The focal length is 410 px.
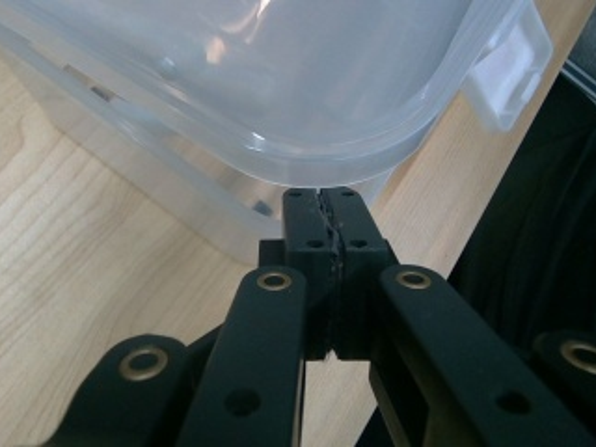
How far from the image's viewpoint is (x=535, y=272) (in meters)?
0.282

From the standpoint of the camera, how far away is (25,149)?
0.724 feet

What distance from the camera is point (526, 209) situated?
1.046ft

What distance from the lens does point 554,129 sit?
0.376 m

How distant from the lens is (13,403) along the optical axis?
0.190 metres

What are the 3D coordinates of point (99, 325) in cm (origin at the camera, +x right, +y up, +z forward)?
(-10.3, -5.3, 20.6)

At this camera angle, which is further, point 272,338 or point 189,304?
point 189,304

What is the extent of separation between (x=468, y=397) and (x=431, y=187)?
0.759ft

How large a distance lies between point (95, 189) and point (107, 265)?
44 millimetres

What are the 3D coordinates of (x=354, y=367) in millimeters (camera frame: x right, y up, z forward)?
(32, -81, 227)

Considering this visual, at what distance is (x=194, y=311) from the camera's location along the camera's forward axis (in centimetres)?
21.8

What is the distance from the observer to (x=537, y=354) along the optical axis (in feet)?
0.201

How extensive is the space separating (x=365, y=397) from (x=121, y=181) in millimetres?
183

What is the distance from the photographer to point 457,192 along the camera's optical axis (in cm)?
27.1

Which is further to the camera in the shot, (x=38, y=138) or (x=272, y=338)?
(x=38, y=138)

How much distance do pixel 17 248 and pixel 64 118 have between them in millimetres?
73

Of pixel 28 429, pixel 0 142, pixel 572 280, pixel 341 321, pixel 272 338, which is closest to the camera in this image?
pixel 272 338
